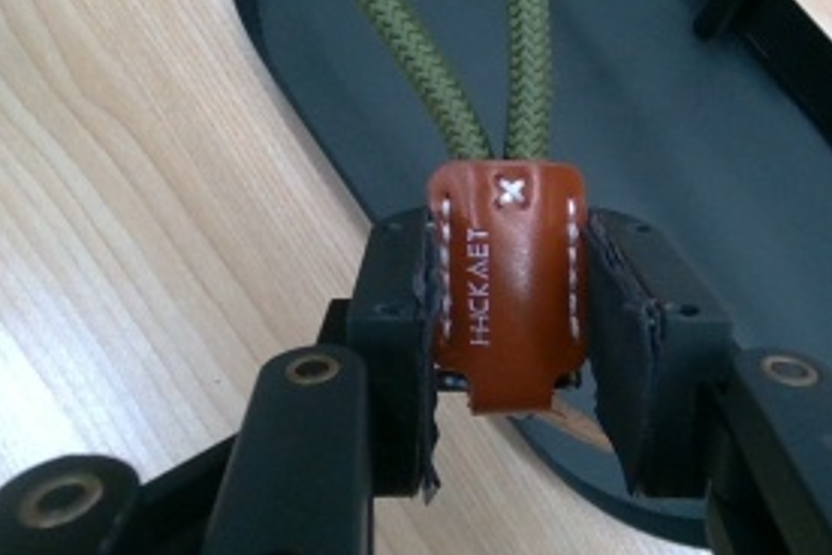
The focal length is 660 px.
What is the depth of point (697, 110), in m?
0.234
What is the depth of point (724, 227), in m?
0.226
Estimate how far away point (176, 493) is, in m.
0.063
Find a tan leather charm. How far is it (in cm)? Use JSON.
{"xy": [504, 203], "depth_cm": 9.7}
